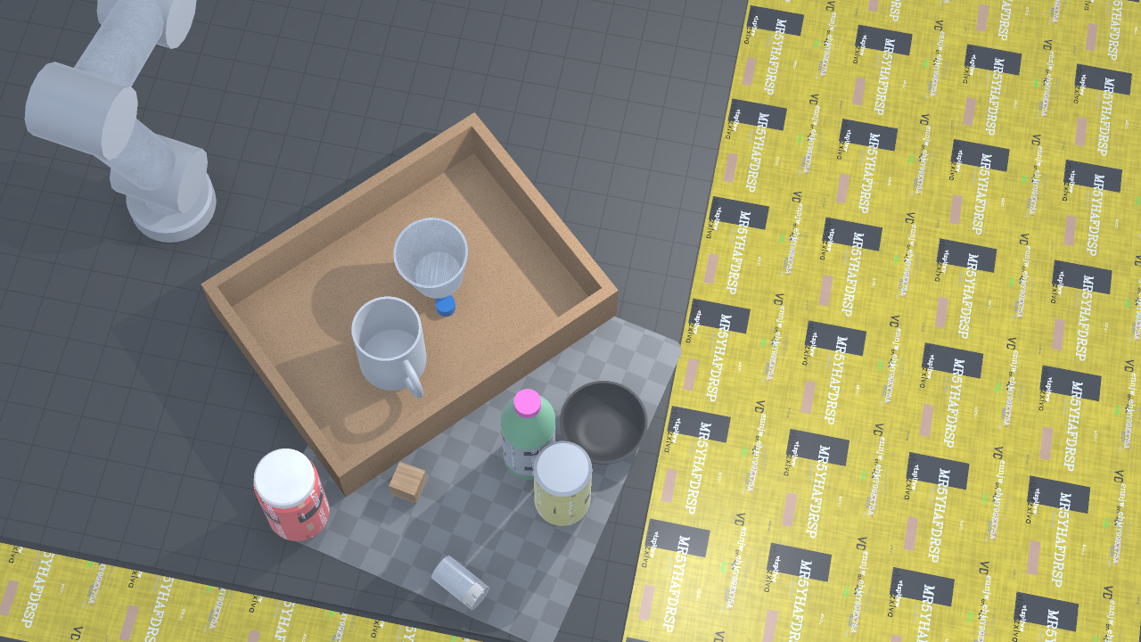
[request] Checking: how far is the battery at (460,582) from my camera right now? (in feet) No need to be exact. Just the number.
[reply] 7
[request] The cup at (431,256) from the bottle at (526,431), distance? (in feet) No need to be exact. Just the number.
[reply] 1
[request] What distance separates the battery at (460,582) from the cap at (445,306)? (in feet) No need to be exact. Just the number.
[reply] 1
[request] Nearer to camera: the point at (1048,144), or the bottle at (526,431)?
[reply] bottle at (526,431)
